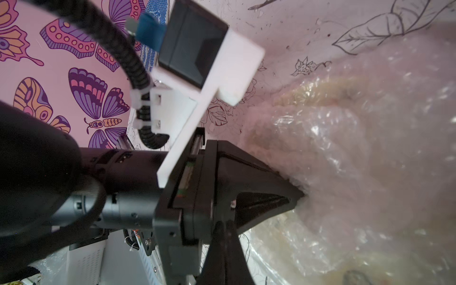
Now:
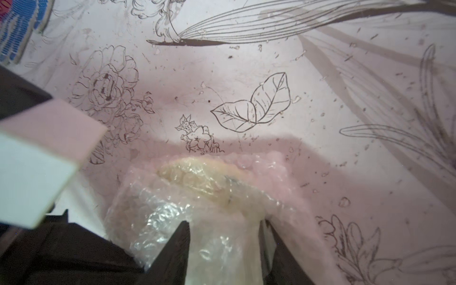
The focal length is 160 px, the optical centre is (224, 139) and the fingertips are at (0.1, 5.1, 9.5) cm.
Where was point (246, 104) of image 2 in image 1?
[384, 18]
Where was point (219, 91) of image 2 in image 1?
[341, 20]
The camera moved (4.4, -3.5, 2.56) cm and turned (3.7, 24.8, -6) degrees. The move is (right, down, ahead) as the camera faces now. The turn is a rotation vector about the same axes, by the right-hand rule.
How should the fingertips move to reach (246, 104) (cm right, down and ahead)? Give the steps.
Same point in image 1: (384, 18)
Lens distortion: small
Corrected for the turn = (384, 18) rotated by (-3.7, -24.8, 6) degrees = (287, 70)
Parallax in x = 287 - 246 = 41 px
Pixels from centre = 287 - 224 = 63 px
Depth = (focal length * move right - pixels from centre * move ahead) / parallax = (160 * 4.4 - 63 * 2.56) / 41 = (704 - 161.28) / 41 = 542.72 / 41 = 13.2 cm
Right of the camera ~ 1.8 cm
Down from the camera ~ -2.7 cm
Offset = (right, down, depth) - fingertips = (1.8, -2.7, 13.2) - (0.1, 5.1, 9.5) = (1.7, -7.8, 3.7) cm
Would closing now pinch that exact spot? no
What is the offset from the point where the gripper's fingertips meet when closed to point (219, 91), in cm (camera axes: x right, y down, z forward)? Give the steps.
Same point in image 1: (341, 20)
Lens distortion: small
Corrected for the turn = (341, 20) rotated by (-3.7, -24.8, 6) degrees = (262, 62)
Parallax in x = 262 - 219 = 43 px
Pixels from centre = 262 - 224 = 38 px
Depth = (focal length * move right - pixels from centre * move ahead) / parallax = (160 * 4.4 - 38 * 2.56) / 43 = (704 - 97.28) / 43 = 606.72 / 43 = 14.1 cm
Right of the camera ~ -0.5 cm
Down from the camera ~ -4.0 cm
Offset = (right, down, depth) - fingertips = (-0.5, -4.0, 14.1) - (0.1, 5.1, 9.5) = (-0.6, -9.1, 4.6) cm
Would closing now pinch that exact spot? no
